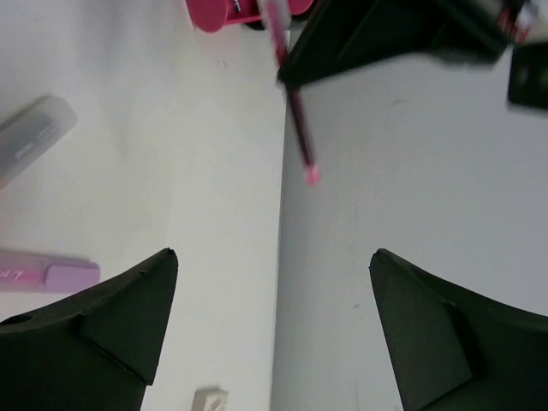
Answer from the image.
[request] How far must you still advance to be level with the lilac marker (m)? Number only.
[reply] 0.027
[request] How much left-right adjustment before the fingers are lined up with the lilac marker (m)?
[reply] left 0.157
